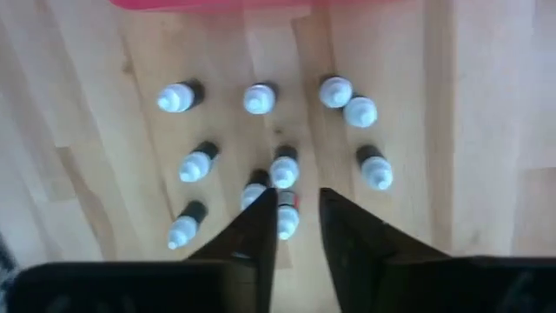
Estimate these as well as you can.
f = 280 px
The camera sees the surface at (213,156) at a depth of 21 centimetres.
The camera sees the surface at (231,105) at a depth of 21 centimetres.
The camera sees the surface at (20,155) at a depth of 24 centimetres.
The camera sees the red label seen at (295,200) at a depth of 22 centimetres.
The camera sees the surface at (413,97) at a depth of 19 centimetres.
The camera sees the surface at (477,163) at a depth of 20 centimetres.
